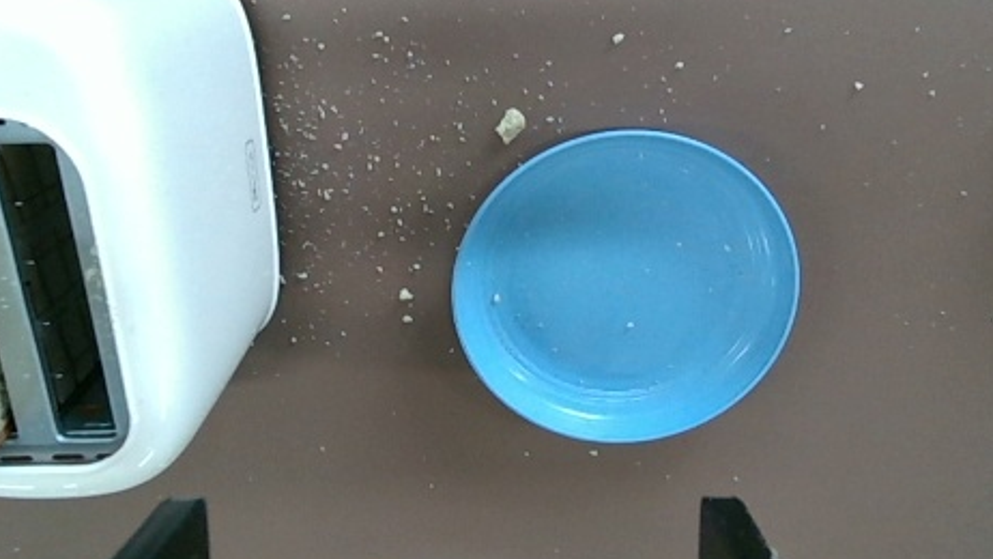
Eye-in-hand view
A straight line from the blue plate near (x=624, y=293) to the toaster near (x=69, y=74) would be 317 millimeters long.
The physical width of the blue plate near (x=624, y=293) comes out to 195 millimeters.
Between the toaster near (x=69, y=74) and the blue plate near (x=624, y=293), the one that lies farther from the camera is the blue plate.
